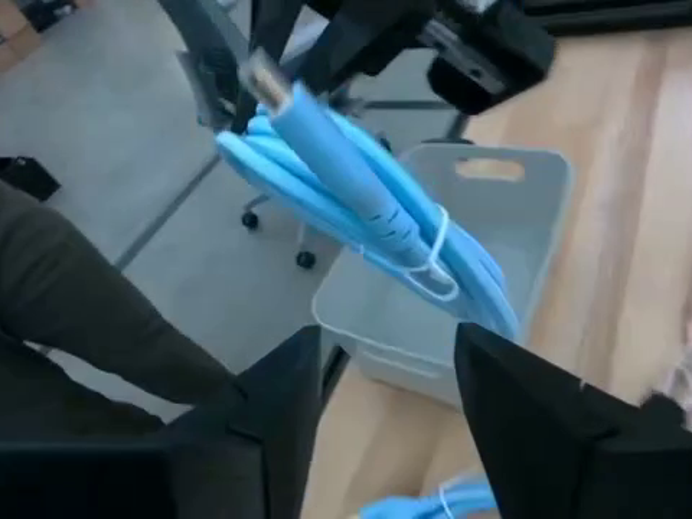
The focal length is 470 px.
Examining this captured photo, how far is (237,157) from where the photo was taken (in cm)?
14.2

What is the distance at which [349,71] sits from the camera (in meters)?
0.186

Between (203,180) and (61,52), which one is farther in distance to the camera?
(61,52)

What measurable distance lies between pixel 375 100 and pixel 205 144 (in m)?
0.905

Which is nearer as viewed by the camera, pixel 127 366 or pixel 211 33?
pixel 127 366

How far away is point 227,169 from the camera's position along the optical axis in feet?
7.211

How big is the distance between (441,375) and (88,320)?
0.732 metres

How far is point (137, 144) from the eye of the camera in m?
2.663

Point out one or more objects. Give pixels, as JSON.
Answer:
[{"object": "pale grey bin", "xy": [483, 238]}]

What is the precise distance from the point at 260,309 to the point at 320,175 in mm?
1478

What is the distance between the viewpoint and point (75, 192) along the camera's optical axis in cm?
250.6

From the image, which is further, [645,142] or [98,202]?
[98,202]

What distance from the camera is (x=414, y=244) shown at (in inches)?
4.69

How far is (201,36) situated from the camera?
1.227 meters

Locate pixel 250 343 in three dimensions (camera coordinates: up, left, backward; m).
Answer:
(-0.264, 0.300, -1.458)

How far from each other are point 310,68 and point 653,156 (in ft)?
1.276

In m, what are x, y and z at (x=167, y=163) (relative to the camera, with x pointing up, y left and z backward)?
(0.494, 0.919, -2.402)

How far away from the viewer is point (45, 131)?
3.304 m
